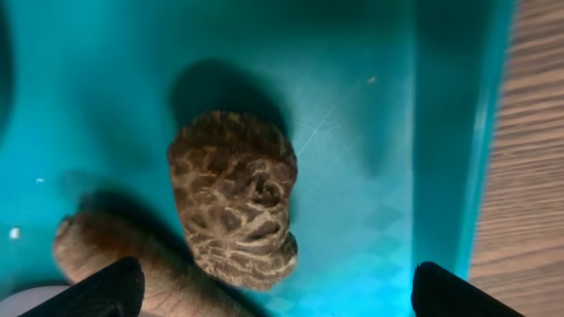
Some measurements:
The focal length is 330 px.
Check: the surface at (552,142) nearer than 60mm to camera? Return JSON. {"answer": false}
Give me the range from the camera to the surface at (449,93). Answer in mm. Return JSON. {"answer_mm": 90}
Tell me the distance between the camera and the surface at (343,144). Answer in mm. Return JSON. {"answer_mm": 105}
